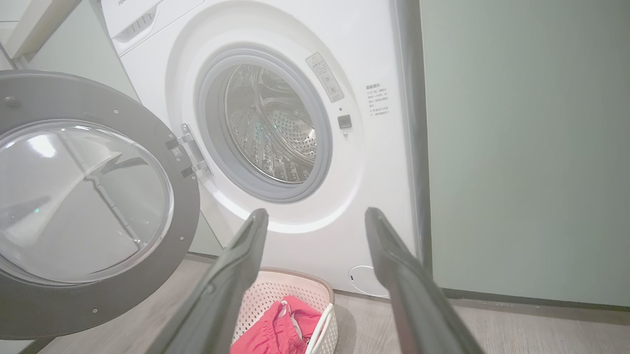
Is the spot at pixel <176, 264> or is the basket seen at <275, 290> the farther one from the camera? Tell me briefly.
The basket seen at <275, 290>.
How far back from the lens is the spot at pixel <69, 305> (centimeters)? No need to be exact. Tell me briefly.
Around 41 cm.
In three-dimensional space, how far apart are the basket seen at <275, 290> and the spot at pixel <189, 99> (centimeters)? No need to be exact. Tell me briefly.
It comes to 53 cm.
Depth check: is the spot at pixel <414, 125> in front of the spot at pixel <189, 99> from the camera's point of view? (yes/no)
Yes
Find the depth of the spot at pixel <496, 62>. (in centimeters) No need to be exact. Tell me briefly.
Maybe 31 cm.
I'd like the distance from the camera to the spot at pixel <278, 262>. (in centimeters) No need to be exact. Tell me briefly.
The spot at pixel <278, 262> sits about 73 cm away.
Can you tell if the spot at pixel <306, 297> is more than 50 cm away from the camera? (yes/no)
Yes
